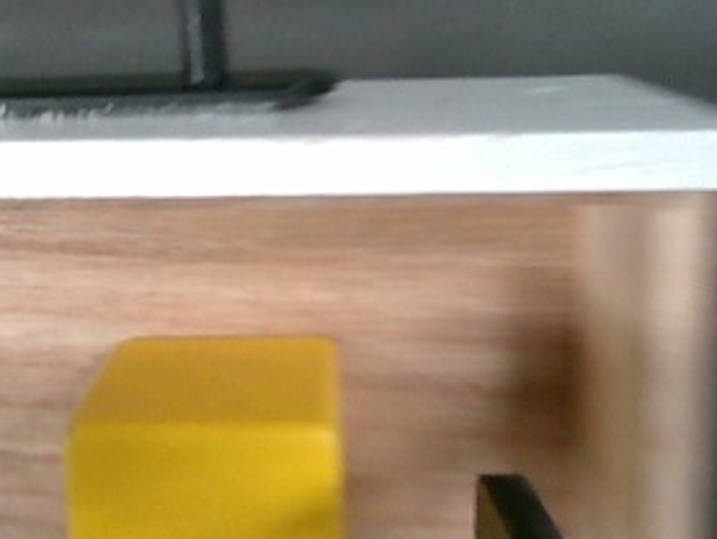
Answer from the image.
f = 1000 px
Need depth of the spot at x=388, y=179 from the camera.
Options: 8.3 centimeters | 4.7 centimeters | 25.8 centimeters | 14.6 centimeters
14.6 centimeters
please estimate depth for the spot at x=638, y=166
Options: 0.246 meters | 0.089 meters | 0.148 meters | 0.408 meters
0.148 meters
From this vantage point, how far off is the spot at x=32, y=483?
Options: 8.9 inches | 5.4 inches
8.9 inches
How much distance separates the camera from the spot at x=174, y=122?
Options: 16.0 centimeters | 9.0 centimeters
16.0 centimeters
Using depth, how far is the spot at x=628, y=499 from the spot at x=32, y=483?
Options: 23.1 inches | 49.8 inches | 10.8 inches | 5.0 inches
5.0 inches
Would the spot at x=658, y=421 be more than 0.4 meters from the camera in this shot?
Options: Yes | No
No
